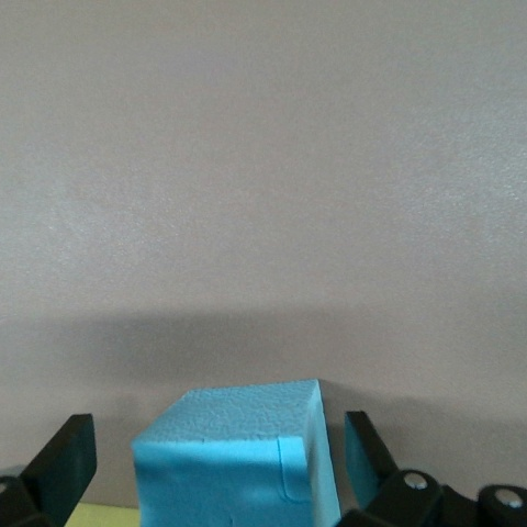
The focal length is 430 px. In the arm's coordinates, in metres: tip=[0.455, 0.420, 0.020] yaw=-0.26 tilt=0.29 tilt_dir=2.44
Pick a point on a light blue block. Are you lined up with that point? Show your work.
Light blue block: pixel (230, 461)
Going straight down, the gripper lands at: (220, 419)
Error right in the image ≈ 0.015 m
Error up in the image ≈ 0.001 m
Image right, in the arm's axes = (cos(yaw), sin(yaw)) = (cos(-0.26), sin(-0.26)) = (0.966, -0.257)
Image up, in the arm's axes = (-sin(yaw), cos(yaw)) = (0.257, 0.966)
Move = error right × image right + error up × image up = 0.015 × (0.966, -0.257) + 0.001 × (0.257, 0.966) = (0.015, -0.003) m
New position = tip + move = (0.455, 0.420) + (0.015, -0.003) = (0.470, 0.417) m
Length of the move = √(0.015² + (-0.003)²) = 0.015 m
Lined up (within 0.02 m)? 0.015 < 0.02, so yes
